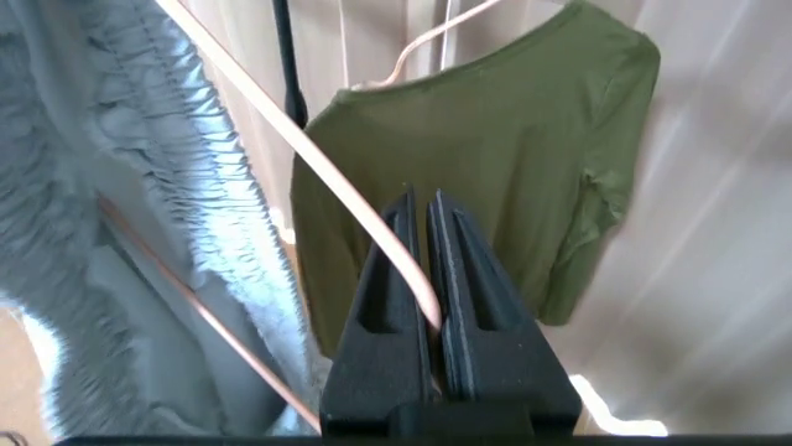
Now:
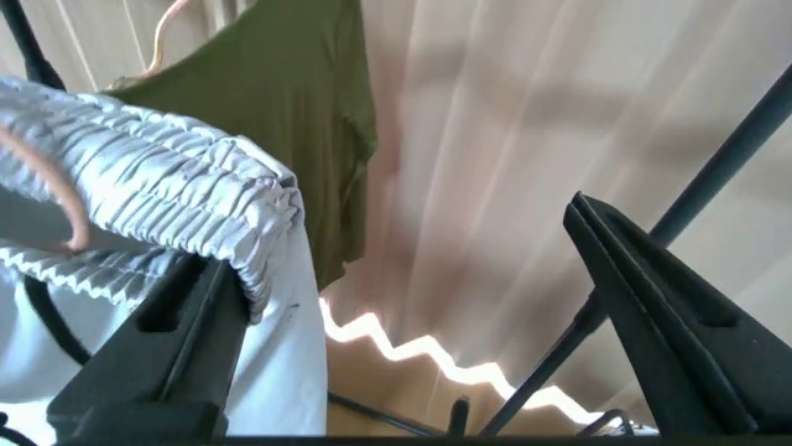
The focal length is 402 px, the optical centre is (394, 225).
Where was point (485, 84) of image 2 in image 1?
[718, 121]
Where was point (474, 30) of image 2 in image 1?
[718, 63]
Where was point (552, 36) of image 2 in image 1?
out of view
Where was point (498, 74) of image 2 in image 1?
[738, 111]
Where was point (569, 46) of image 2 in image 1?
out of view
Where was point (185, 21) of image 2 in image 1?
[405, 54]
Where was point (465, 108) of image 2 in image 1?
[686, 145]
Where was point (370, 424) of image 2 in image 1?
out of view
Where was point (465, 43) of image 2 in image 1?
[702, 77]
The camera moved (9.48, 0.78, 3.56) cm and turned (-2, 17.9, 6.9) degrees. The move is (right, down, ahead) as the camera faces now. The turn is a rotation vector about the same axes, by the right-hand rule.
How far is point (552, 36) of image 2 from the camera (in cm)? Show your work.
In image 1: out of view, so can't triangulate
Estimated depth ≈ 51.7 cm
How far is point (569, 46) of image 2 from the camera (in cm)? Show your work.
In image 1: out of view, so can't triangulate
Estimated depth ≈ 52.1 cm
